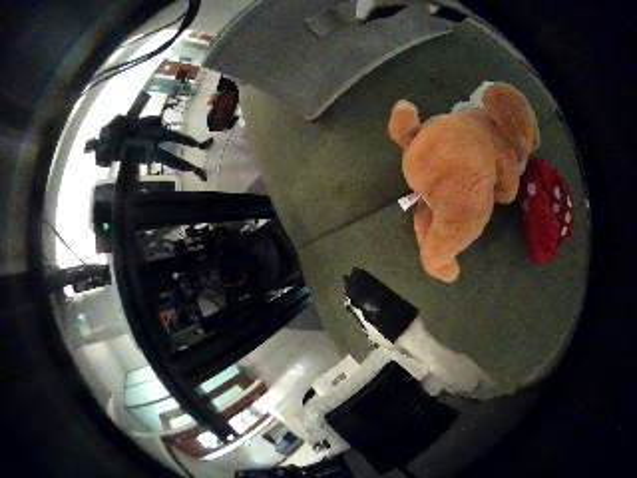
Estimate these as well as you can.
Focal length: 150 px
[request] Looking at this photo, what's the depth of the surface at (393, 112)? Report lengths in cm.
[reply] Its depth is about 8.0 cm.
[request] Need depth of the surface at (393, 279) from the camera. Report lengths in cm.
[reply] Around 17.3 cm.
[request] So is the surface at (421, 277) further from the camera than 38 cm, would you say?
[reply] No
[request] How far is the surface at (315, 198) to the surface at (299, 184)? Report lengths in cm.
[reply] 3.9 cm
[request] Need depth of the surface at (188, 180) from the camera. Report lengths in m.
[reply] It's 2.108 m away.
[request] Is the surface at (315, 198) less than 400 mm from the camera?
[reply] Yes
